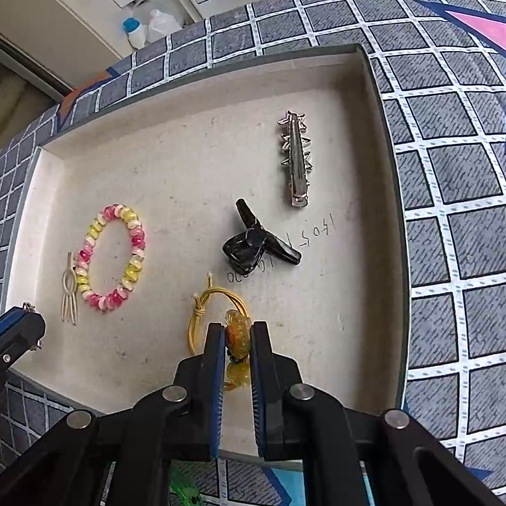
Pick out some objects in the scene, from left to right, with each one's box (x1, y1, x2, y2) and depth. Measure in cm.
- white shallow box: [6, 51, 408, 413], 20.1 cm
- white plastic bottle: [123, 17, 147, 50], 94.3 cm
- white plastic bottle: [147, 9, 181, 44], 92.7 cm
- black hair clip: [222, 199, 301, 276], 14.8 cm
- silver metal hair clip: [278, 111, 312, 208], 15.7 cm

